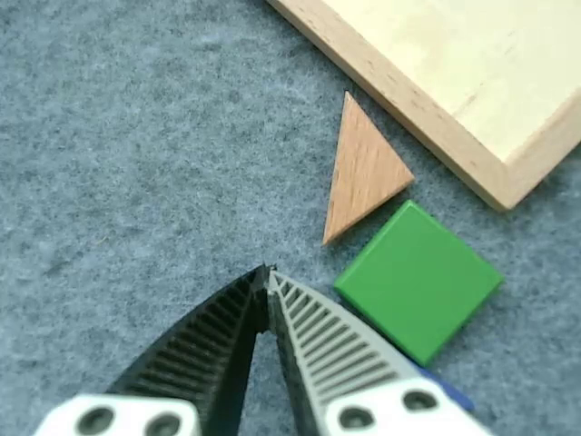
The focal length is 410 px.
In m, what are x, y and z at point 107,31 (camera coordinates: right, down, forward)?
(-0.064, -0.066, 0.144)

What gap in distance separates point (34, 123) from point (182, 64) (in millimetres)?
57

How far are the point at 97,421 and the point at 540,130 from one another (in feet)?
0.435

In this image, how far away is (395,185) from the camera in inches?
4.69

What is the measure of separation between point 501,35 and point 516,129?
2.9cm

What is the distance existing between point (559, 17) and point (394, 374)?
4.62 inches

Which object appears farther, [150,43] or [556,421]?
[150,43]

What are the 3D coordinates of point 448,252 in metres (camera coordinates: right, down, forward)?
(0.044, 0.009, 0.115)

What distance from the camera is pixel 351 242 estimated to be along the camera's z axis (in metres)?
0.129

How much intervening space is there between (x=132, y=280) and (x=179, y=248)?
0.063ft

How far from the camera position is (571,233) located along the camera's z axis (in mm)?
121

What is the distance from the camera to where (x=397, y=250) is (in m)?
0.117

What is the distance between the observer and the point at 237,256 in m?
0.133

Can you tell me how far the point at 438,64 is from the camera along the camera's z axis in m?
0.126

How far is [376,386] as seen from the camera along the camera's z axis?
7.6cm

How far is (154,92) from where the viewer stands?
0.140m

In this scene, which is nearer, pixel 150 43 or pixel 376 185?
pixel 376 185

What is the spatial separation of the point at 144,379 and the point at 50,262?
0.080 meters

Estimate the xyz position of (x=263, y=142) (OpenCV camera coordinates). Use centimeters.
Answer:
(-0.9, -2.5, 13.4)

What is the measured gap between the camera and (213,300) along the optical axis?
0.360ft

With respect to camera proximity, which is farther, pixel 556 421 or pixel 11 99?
pixel 11 99
